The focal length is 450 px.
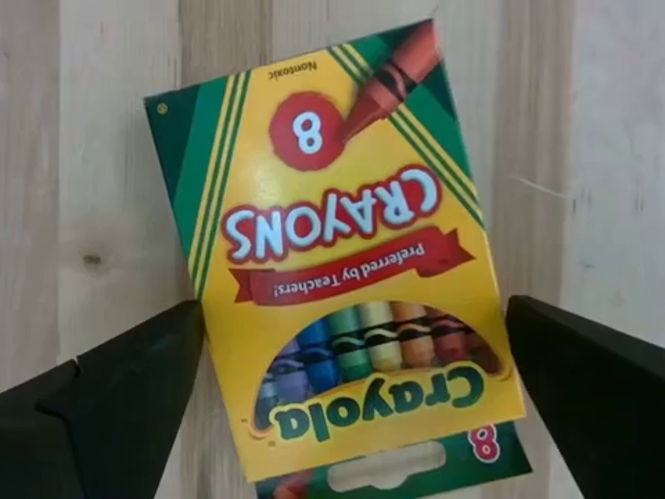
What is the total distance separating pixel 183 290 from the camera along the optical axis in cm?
11.6

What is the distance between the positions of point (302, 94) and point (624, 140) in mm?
83

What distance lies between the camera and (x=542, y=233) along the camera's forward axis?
117 millimetres

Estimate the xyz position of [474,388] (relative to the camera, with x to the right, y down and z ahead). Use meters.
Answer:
(0.033, 0.032, 0.104)

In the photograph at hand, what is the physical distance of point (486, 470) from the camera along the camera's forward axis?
0.109 meters

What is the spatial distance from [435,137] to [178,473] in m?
0.107

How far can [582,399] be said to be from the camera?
0.082 meters

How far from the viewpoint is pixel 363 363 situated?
10.4 centimetres

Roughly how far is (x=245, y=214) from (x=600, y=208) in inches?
3.52

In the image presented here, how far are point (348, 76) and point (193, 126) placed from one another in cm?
3.6

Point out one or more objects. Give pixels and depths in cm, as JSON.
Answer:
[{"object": "crayon box", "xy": [345, 264], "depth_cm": 10.2}]

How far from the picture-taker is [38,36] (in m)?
0.112

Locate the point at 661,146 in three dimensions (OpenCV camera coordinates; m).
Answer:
(0.084, -0.026, 0.116)

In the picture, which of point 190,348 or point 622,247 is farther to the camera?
point 622,247

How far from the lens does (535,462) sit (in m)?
0.120

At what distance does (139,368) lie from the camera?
7.4 cm
